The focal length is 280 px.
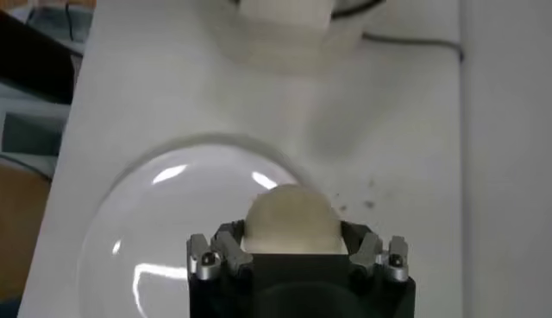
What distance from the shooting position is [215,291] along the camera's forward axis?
137mm

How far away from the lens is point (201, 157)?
1.269 ft

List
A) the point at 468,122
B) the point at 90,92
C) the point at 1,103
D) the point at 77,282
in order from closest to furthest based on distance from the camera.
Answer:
1. the point at 77,282
2. the point at 90,92
3. the point at 468,122
4. the point at 1,103

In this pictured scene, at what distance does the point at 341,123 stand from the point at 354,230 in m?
0.259

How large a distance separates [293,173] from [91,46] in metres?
0.356

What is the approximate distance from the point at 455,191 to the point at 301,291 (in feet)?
1.349

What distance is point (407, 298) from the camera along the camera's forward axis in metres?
0.139

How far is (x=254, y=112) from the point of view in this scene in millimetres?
428

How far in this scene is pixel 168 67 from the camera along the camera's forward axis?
1.395ft

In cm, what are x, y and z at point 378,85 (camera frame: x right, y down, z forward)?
(16.1, -12.2, 45.8)

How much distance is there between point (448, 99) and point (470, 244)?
0.762ft

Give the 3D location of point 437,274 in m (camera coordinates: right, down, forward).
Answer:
(0.238, 0.171, 0.421)

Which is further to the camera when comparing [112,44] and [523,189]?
[112,44]

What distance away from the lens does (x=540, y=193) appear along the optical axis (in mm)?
342

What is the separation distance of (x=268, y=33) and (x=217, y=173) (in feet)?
0.656

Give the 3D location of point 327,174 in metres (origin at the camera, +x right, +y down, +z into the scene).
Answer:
(0.072, 0.022, 0.425)

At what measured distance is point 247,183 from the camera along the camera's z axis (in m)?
0.395

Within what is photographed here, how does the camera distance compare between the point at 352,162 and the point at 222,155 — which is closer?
the point at 222,155

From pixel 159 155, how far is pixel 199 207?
9.5cm

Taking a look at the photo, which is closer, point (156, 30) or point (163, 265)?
point (163, 265)

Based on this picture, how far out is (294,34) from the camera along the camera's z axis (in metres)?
0.266

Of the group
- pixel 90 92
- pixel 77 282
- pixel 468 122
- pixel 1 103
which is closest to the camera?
pixel 77 282

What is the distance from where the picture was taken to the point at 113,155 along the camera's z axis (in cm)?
39.6
